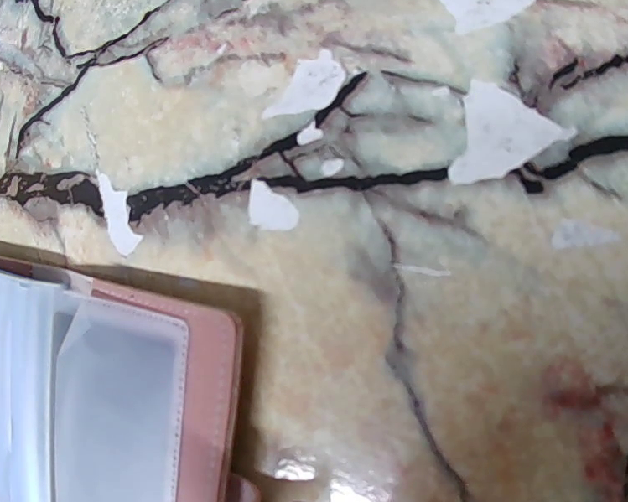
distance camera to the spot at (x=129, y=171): 16.0 centimetres
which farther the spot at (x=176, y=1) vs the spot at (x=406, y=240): the spot at (x=176, y=1)
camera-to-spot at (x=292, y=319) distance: 12.8 centimetres
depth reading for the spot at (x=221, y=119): 14.2 centimetres
